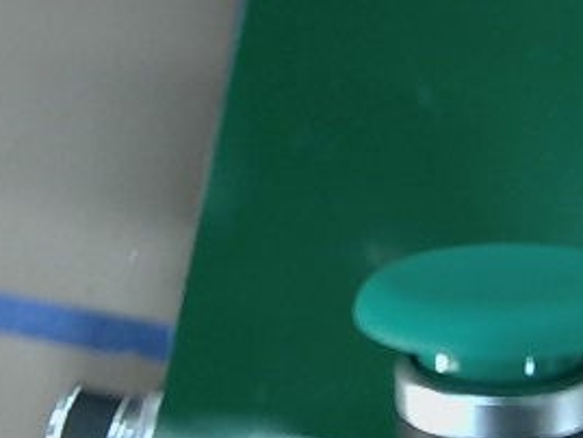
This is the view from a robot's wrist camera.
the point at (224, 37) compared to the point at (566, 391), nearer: the point at (566, 391)
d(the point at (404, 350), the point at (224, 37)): 13.4 cm
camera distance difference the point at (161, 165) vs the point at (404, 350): 12.0 cm
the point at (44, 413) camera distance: 26.8 cm
